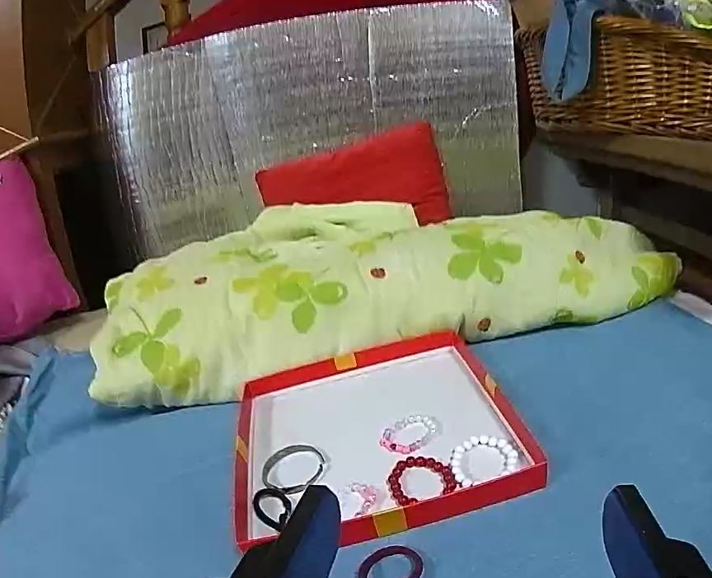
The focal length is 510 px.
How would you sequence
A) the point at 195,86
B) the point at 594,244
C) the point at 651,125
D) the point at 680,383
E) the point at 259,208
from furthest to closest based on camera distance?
the point at 259,208 → the point at 195,86 → the point at 651,125 → the point at 594,244 → the point at 680,383

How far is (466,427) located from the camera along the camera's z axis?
478 millimetres

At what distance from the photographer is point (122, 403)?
0.613 meters

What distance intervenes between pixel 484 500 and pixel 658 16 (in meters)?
0.788

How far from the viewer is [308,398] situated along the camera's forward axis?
58.5cm

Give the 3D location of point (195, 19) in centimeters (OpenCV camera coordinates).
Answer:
(-41.3, -64.9, 105.5)

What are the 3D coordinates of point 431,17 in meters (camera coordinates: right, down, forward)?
(0.140, -0.640, 1.058)

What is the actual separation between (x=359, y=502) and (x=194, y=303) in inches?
14.14

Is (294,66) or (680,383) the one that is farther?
(294,66)

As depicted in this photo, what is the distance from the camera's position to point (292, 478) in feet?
1.506

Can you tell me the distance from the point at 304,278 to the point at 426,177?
581 millimetres

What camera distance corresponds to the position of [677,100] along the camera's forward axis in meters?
0.707

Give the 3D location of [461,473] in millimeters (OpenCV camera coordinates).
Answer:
(89, 160, 412)

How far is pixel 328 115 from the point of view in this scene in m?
1.146

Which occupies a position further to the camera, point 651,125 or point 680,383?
point 651,125

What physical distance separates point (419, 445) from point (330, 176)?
77.9cm

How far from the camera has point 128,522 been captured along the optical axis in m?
0.446

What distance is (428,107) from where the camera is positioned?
44.94 inches

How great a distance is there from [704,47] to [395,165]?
2.271 ft

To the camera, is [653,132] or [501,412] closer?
[501,412]

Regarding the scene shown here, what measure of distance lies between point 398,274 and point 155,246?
32.70 inches

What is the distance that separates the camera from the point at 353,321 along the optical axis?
61.4 cm

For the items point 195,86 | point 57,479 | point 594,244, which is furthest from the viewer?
point 195,86
